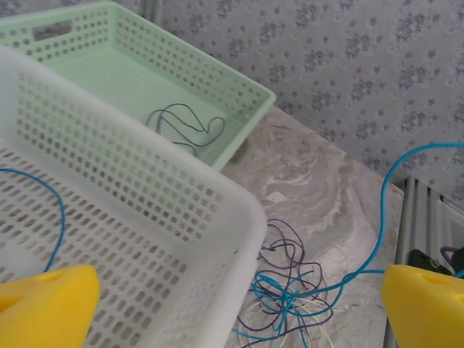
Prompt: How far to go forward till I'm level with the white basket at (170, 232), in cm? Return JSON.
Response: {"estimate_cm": 18.6}

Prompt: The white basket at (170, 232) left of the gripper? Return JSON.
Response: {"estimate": true}

